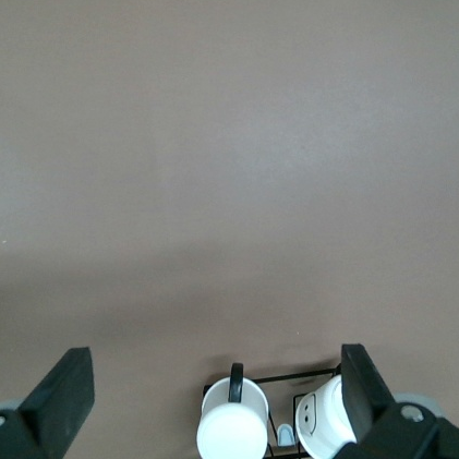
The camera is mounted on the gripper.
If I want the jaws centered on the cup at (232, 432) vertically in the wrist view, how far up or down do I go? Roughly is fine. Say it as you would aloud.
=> two hundred forty-nine millimetres down
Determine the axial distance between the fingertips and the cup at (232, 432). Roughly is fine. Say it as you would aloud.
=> two hundred ninety-nine millimetres
